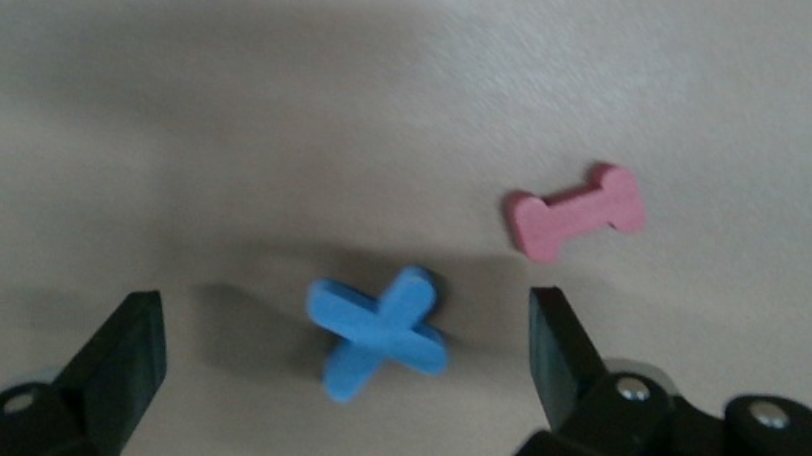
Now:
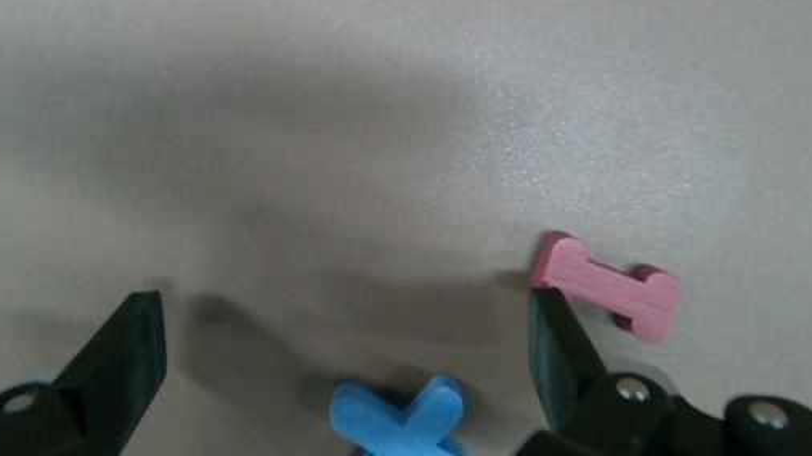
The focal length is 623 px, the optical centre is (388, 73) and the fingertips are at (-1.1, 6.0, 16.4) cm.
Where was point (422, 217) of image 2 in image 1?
[390, 121]
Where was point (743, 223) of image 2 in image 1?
[693, 114]
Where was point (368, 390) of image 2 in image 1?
[344, 286]
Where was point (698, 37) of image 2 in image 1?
out of view
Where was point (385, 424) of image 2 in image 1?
[361, 313]
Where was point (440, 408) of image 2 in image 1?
[412, 295]
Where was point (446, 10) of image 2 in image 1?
out of view
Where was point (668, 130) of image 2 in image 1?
[624, 27]
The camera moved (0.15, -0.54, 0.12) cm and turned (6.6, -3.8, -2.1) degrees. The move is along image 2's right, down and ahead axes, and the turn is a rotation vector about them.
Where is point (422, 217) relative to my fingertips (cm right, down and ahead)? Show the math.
Same point in image 1: (390, 121)
Lens distortion: small
With the camera's turn undone = (390, 121) rotated by (-6.6, 3.8, 2.1) degrees = (429, 195)
Parallax in y = 195 − 217 = -22 px
Pixels from centre = 195 − 73 = 122 px
Depth = (focal length × move down − pixels from centre × move ahead) / parallax = (623 × (-0.54) − 122 × 0.12) / (-22) = (-336.42 − 14.64) / (-22) = -351.06 / (-22) = 16.0 cm
Right of the camera = (x − centre x) × depth / focal length = (422 − 388) × 16.0 / 623 = 0.9 cm
Down from the camera = (y − centre y) × depth / focal length = (217 − 73) × 16.0 / 623 = 3.7 cm
From the fingertips = (right, down, depth) − fingertips = (0.9, 3.7, 16.0) − (-1.1, 6.0, 16.4) = (2.0, -2.3, -0.4) cm
Would the fingertips close on that exact spot? no
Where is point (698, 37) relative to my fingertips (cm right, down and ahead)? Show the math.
Same point in image 1: out of view, so can't triangulate
Depth by eye ≈ 15.9 cm
Right of the camera = (x − centre x) × depth / focal length = (698 − 388) × 15.9 / 623 = 7.9 cm
Down from the camera = (y − centre y) × depth / focal length = (37 − 73) × 15.9 / 623 = -0.9 cm
From the fingertips = (right, down, depth) − fingertips = (7.9, -0.9, 15.9) − (-1.1, 6.0, 16.4) = (9.0, -6.9, -0.5) cm
Would the fingertips close on that exact spot? no
